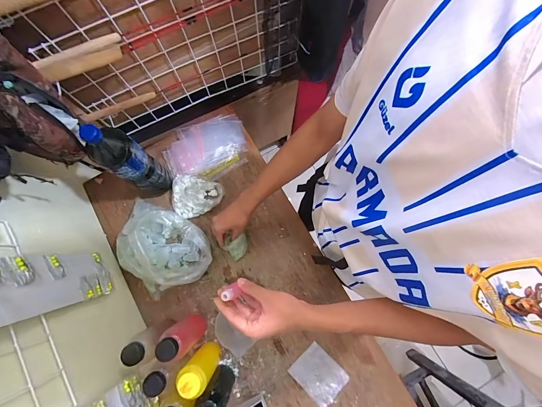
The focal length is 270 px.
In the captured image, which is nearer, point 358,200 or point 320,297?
point 358,200

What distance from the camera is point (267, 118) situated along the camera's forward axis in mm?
1137

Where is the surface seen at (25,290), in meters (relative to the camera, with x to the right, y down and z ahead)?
(-0.372, 0.132, 0.408)

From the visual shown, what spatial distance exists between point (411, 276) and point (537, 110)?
0.21m

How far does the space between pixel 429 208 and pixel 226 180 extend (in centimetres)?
60.0

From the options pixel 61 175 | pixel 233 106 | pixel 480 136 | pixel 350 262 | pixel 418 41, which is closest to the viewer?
pixel 480 136

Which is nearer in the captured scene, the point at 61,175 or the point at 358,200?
the point at 358,200

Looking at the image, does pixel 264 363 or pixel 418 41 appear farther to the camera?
pixel 264 363

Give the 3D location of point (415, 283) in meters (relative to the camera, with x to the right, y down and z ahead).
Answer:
(0.172, 0.095, 0.320)

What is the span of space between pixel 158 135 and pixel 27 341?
664mm

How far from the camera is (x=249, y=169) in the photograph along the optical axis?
791 millimetres

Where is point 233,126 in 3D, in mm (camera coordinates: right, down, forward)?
(-112, -230, 804)

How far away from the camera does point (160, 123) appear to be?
2.763 ft

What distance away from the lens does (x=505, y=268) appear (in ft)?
0.67

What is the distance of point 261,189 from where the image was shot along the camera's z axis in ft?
1.90

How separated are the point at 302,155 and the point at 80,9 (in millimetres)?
474

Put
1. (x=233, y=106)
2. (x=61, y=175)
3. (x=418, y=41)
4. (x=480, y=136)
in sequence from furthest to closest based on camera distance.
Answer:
(x=233, y=106), (x=61, y=175), (x=418, y=41), (x=480, y=136)

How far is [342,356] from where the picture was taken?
68.2 centimetres

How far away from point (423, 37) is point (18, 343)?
62.6 cm

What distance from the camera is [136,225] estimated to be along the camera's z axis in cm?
69.8

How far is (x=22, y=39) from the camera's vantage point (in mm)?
469

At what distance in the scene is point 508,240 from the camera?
0.20m

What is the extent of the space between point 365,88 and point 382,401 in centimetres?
71.9
